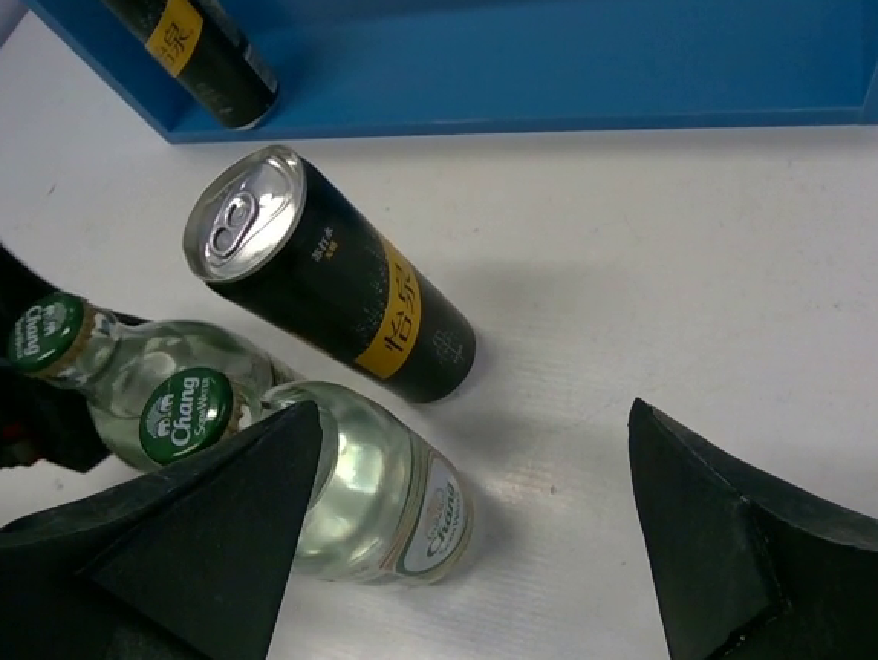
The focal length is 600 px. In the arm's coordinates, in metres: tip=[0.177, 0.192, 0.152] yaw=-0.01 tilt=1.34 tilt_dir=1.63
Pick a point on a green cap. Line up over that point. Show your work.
Green cap: at (185, 417)
Going straight down, the gripper lands at: (578, 520)
Error right in the picture ≈ -0.068 m
Error up in the picture ≈ -0.001 m
Picture right, in the arm's axes = (cos(yaw), sin(yaw)) = (cos(-0.01), sin(-0.01)) = (1.000, -0.010)
Picture up, in the arm's axes = (-sin(yaw), cos(yaw)) = (0.010, 1.000)
Move = error right * picture right + error up * picture up = -0.068 * (1.000, -0.010) + (-0.001) * (0.010, 1.000) = (-0.068, 0.000) m
Goal = tip + move = (0.177, 0.192) + (-0.068, 0.000) = (0.109, 0.192) m
Distance to move = sqrt((-0.068)^2 + 0.000^2) = 0.068 m
Lined up already (within 0.02 m)? 0.068 >= 0.02, so no
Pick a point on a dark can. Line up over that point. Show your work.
Dark can: at (185, 29)
Going straight down, the gripper lands at: (578, 520)
Error right in the picture ≈ -0.213 m
Error up in the picture ≈ 0.294 m
Picture right, in the arm's axes = (cos(yaw), sin(yaw)) = (cos(-0.01), sin(-0.01)) = (1.000, -0.010)
Picture up, in the arm's axes = (-sin(yaw), cos(yaw)) = (0.010, 1.000)
Move = error right * picture right + error up * picture up = -0.213 * (1.000, -0.010) + 0.294 * (0.010, 1.000) = (-0.210, 0.296) m
Goal = tip + move = (0.177, 0.192) + (-0.210, 0.296) = (-0.033, 0.488) m
Distance to move = sqrt((-0.210)^2 + 0.296^2) = 0.363 m
Lined up already (within 0.02 m)? 0.363 >= 0.02, so no
